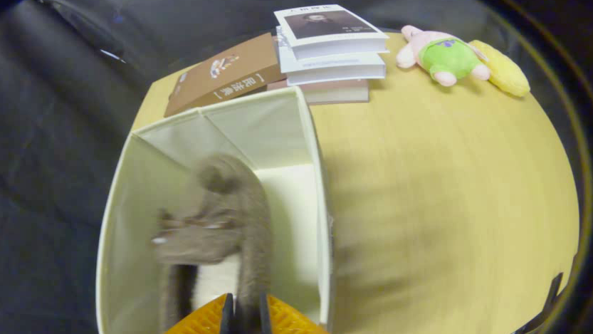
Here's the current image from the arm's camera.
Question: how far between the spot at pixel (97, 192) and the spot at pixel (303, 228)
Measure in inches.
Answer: Just about 24.4 inches.

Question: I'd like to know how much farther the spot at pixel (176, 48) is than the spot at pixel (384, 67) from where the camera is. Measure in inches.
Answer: Just about 12.6 inches.

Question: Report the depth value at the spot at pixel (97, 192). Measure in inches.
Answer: I'd say 19.5 inches.

